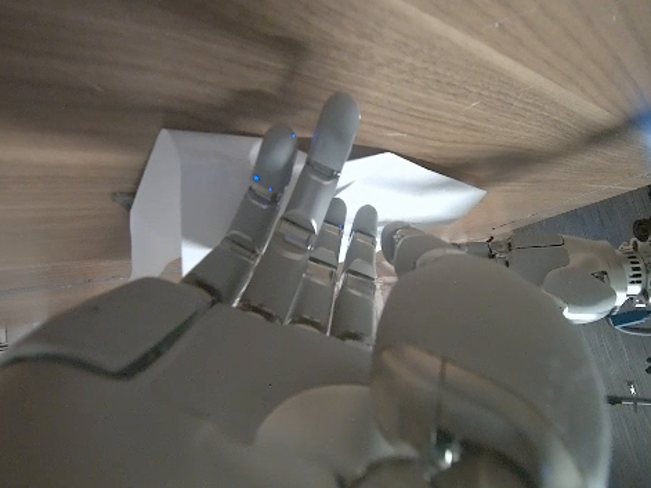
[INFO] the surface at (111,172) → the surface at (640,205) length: 224.2 cm.
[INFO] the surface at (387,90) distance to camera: 13.8 cm.
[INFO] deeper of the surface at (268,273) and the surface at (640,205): The surface at (640,205).
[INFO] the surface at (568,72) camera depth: 15.6 cm.
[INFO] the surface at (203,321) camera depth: 7.1 cm.
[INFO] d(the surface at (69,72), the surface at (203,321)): 8.5 cm.
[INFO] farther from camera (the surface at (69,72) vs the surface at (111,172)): The surface at (111,172).
